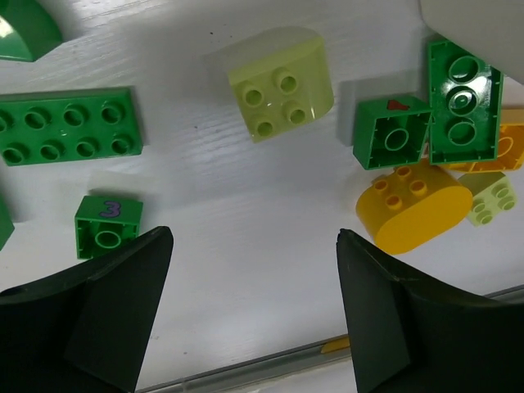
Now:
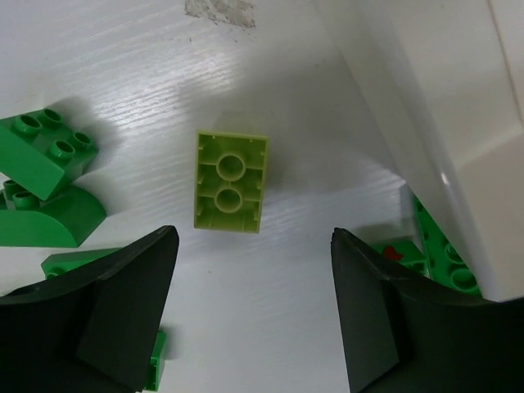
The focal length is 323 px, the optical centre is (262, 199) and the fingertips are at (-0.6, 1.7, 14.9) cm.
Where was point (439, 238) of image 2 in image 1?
[444, 94]
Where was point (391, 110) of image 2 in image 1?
out of view
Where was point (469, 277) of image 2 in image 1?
[468, 131]
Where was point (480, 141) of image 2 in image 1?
out of view
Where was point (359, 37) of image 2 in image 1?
out of view
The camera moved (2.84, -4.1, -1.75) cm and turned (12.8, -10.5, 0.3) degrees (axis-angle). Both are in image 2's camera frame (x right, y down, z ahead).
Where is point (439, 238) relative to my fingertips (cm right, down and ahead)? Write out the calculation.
In image 1: (444, 94)
Lens distortion: small
Without the rotation = (444, 94) rotated by (-12.8, 10.5, -0.3) degrees = (519, 160)
Shift in x = 519 - 439 = 80 px
Pixels from centre = 519 - 262 = 257 px
Depth = (focal length * move right - pixels from centre * move ahead) / shift = (323 * 2.84 - 257 * (-1.75)) / 80 = (917.32 - (-449.75)) / 80 = 1367.07 / 80 = 17.1 cm
Right of the camera = (x - centre x) * depth / focal length = (439 - 262) * 17.1 / 323 = 9.4 cm
Down from the camera = (y - centre y) * depth / focal length = (238 - 199) * 17.1 / 323 = 2.1 cm
Offset = (right, down, depth) - fingertips = (9.4, 2.1, 17.1) - (-0.6, 1.7, 14.9) = (10.0, 0.4, 2.2) cm
If I closed now, would that point be between the fingertips? no
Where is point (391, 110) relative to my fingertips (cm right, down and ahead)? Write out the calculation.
In image 1: out of view, so can't triangulate
Depth ≈ 15.3 cm
Right of the camera = (x - centre x) * depth / focal length = (391 - 262) * 15.3 / 323 = 6.1 cm
Down from the camera = (y - centre y) * depth / focal length = (110 - 199) * 15.3 / 323 = -4.2 cm
Offset = (right, down, depth) - fingertips = (6.1, -4.2, 15.3) - (-0.6, 1.7, 14.9) = (6.7, -5.9, 0.4) cm
If I closed now, would that point be between the fingertips? no
